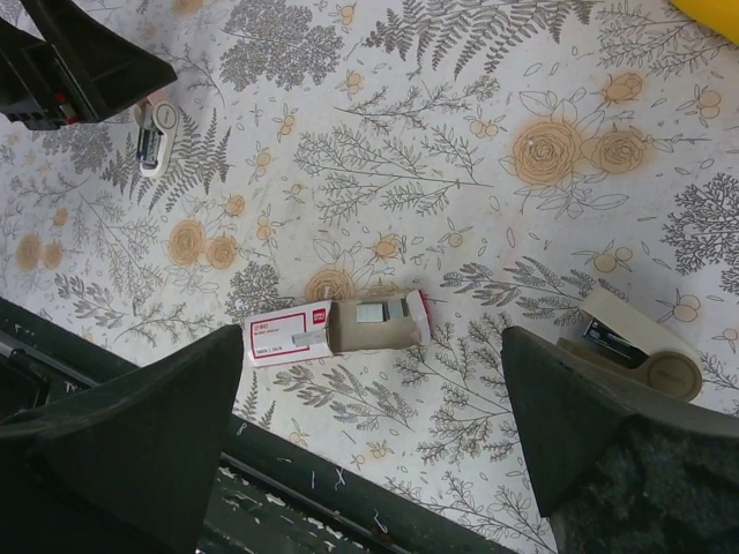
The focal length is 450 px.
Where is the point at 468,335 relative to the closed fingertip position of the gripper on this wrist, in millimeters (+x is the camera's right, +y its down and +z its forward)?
(60, 15, 135)

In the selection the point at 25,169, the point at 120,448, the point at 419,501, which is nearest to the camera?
the point at 120,448

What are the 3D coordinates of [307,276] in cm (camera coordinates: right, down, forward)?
(-4.9, -0.4, 33.4)

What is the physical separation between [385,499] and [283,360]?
0.12 metres

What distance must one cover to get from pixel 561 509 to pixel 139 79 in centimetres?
37.4

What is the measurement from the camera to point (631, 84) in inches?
10.47

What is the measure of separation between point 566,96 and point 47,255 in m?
0.49

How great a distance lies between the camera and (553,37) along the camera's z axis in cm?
28.7

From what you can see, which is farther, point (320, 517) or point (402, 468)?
point (320, 517)

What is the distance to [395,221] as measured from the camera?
1.026ft

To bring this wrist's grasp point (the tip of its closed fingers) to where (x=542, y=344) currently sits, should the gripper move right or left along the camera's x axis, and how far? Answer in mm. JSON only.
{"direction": "right", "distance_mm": 46}

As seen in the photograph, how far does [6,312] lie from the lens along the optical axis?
473mm

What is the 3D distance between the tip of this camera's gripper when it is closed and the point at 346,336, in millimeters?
161

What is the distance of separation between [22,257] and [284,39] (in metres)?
0.36

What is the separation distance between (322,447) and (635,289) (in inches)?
8.69

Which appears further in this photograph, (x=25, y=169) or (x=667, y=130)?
(x=25, y=169)

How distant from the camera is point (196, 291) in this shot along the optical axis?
37.2 centimetres

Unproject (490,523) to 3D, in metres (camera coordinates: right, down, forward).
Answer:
(0.069, 0.143, 0.265)

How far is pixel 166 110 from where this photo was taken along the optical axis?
1.307ft

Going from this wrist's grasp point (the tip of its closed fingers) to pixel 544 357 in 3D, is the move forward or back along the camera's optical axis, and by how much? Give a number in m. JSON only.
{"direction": "back", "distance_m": 0.037}

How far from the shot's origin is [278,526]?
0.32 meters

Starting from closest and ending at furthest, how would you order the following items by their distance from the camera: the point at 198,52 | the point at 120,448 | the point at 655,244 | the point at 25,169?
the point at 120,448, the point at 655,244, the point at 198,52, the point at 25,169

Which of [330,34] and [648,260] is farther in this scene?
[330,34]

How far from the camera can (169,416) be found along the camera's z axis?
0.10m

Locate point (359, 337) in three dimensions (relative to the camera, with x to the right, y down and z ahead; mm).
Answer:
(-9, 37, 305)

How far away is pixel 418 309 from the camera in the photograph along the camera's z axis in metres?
0.29

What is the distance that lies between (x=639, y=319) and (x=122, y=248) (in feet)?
1.35
